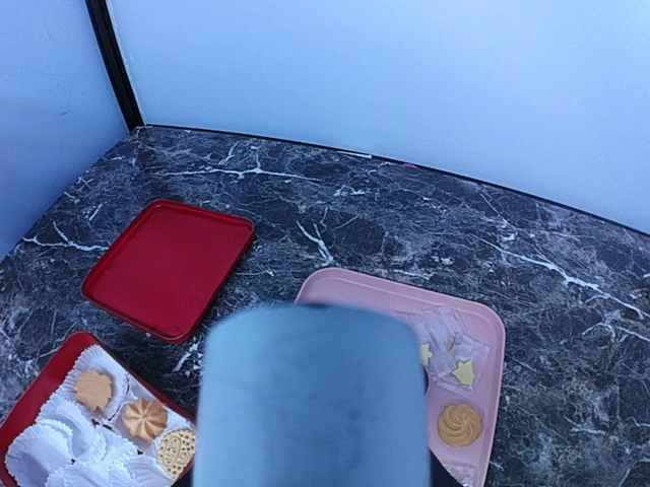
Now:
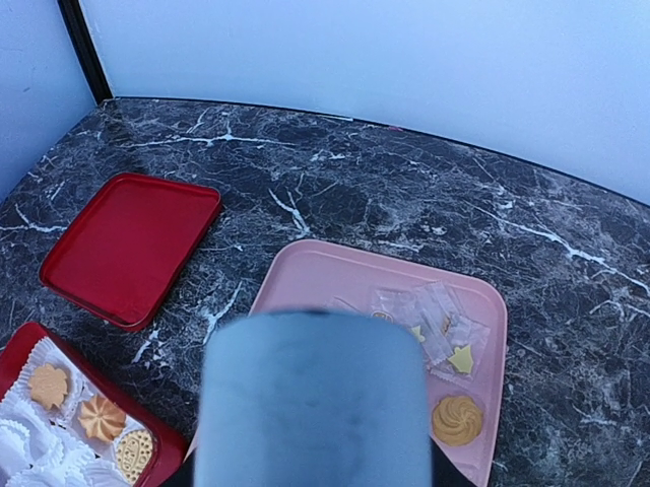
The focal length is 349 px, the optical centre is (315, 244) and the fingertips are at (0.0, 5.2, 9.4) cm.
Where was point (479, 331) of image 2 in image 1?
[480, 349]
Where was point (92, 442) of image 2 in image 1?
[135, 441]
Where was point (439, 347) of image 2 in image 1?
[444, 362]
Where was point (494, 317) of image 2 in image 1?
[493, 336]
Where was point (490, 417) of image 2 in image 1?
[487, 423]
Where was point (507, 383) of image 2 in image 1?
[504, 394]
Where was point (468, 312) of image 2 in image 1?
[471, 333]
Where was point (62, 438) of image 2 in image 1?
[106, 437]
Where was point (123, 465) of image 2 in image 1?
[165, 460]
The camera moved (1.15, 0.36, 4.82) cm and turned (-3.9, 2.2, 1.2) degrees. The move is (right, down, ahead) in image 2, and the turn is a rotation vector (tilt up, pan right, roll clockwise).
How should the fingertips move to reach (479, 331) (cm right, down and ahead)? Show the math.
Same point in image 1: (480, 349)
Lens distortion: too large to triangulate
Estimated depth ≈ 27.4 cm
Right of the camera ≈ 14.3 cm
Down from the camera ≈ 7.6 cm
Offset = (right, down, depth) − fingertips = (14.3, 7.6, 27.4) − (0.0, 5.2, 9.4) = (14.3, 2.4, 18.0) cm
Would closing now pinch that exact spot? no
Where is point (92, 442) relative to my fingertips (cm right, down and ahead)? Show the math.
Same point in image 1: (135, 441)
Lens distortion: too large to triangulate
Estimated depth ≈ 21.1 cm
Right of the camera ≈ -18.1 cm
Down from the camera ≈ 16.2 cm
Offset = (right, down, depth) − fingertips = (-18.1, 16.2, 21.1) − (0.0, 5.2, 9.4) = (-18.1, 11.0, 11.7) cm
Would closing now pinch that exact spot? no
